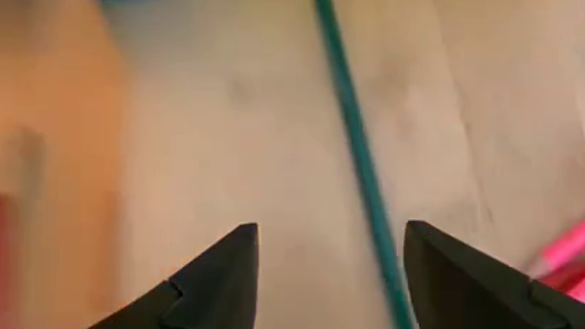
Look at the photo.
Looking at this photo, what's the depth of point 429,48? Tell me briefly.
19.8 centimeters, roughly.
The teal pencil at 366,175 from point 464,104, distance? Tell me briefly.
I get 5.2 centimeters.
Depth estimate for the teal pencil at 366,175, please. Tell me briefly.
Approximately 18.4 centimeters.
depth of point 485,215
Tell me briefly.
Depth: 17.9 centimeters.
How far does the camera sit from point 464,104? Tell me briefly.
Maybe 19.1 centimeters.
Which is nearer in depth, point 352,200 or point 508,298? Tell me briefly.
Point 508,298 is closer.
